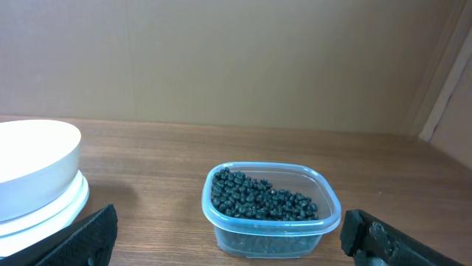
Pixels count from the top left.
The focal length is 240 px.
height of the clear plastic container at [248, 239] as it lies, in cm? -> It stands 7.4 cm high.
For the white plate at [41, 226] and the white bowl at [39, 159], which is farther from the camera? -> The white bowl, by depth.
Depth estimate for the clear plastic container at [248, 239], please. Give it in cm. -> It's about 25.7 cm away.
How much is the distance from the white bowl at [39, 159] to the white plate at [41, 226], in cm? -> 12.2 cm
